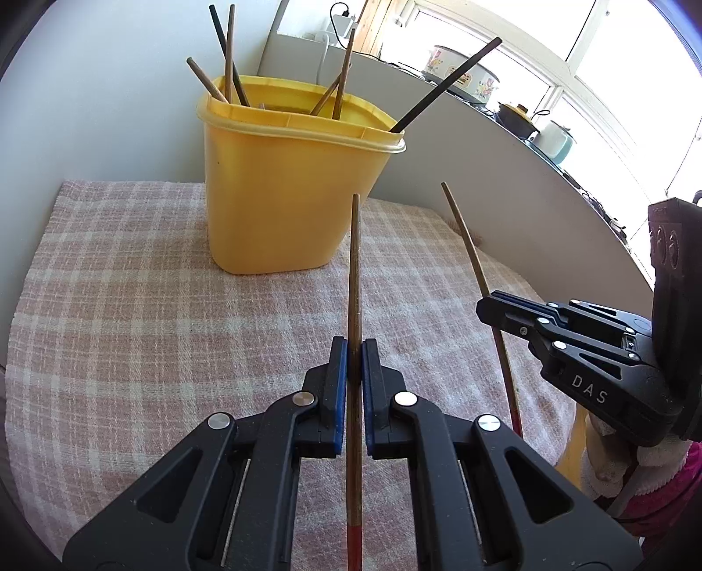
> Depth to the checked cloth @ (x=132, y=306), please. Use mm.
Estimated at 159mm.
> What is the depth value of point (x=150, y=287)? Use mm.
About 176mm.
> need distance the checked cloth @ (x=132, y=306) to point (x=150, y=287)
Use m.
Estimated: 0.024m.
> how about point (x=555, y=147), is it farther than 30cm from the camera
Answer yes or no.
yes
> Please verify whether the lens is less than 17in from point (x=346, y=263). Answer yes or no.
yes
